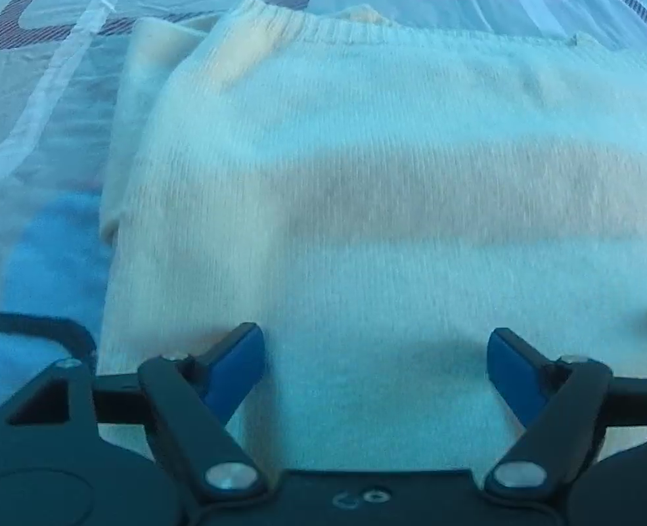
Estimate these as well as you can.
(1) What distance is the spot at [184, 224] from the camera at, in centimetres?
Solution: 17.3 centimetres, roughly.
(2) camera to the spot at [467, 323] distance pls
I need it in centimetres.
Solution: I'd say 16.9 centimetres.
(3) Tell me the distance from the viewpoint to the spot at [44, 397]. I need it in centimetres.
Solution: I'd estimate 8.6 centimetres.
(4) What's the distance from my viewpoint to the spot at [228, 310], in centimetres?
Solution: The depth is 16.8 centimetres.
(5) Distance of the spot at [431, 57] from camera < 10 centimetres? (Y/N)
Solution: N
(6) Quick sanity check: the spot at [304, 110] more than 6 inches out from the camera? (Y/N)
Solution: Y
